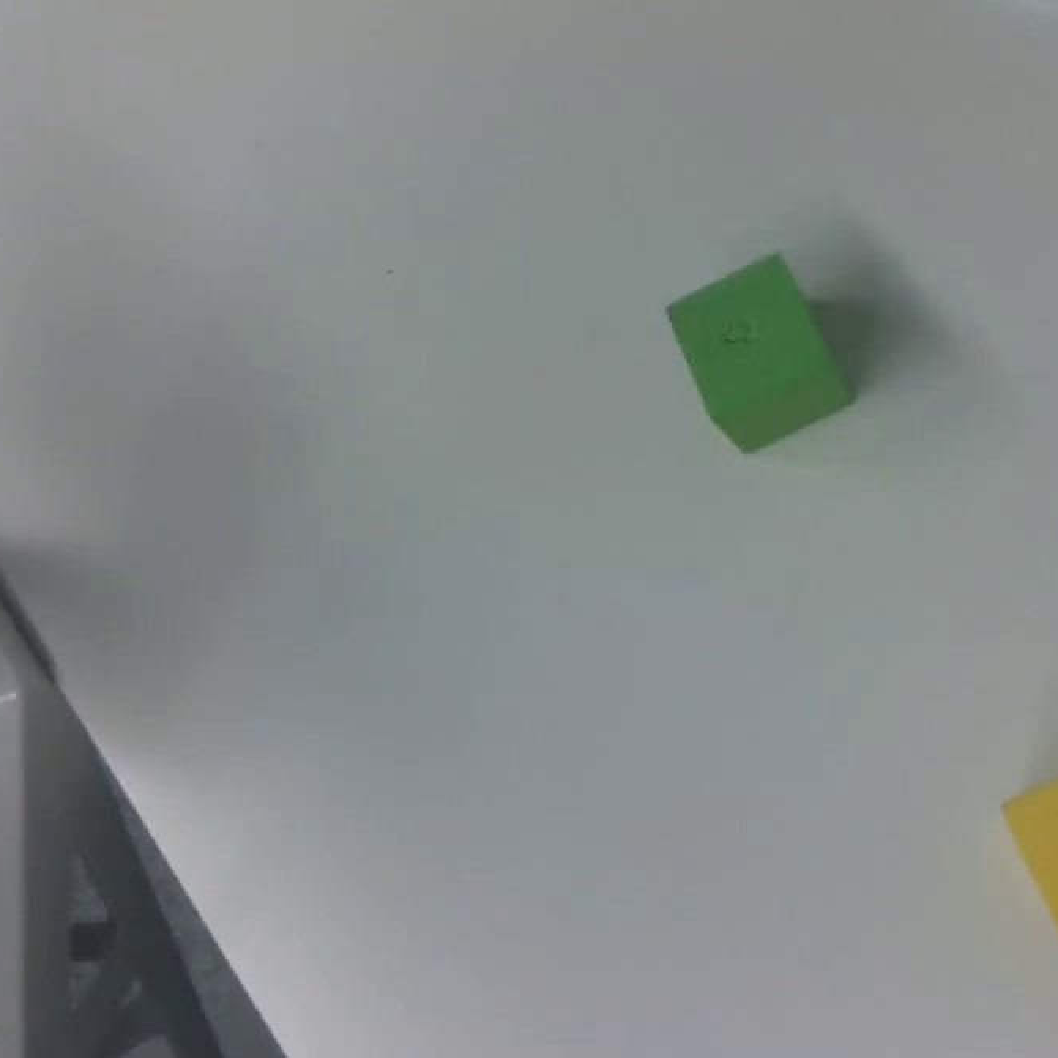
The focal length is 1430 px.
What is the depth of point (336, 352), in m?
0.45
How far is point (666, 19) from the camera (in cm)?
44.1
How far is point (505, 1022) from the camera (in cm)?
39.0
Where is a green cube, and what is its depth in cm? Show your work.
Position in the image: (768, 380)
Opposite edges: (719, 281), (794, 431)
Span in the image = √((794 - 719)² + (431 - 281)²) = 168 px
Real span ≈ 4.6 cm
Distance = focal length · real span / span in the image = 1430 · 4.6 / 168 = 39.2 cm
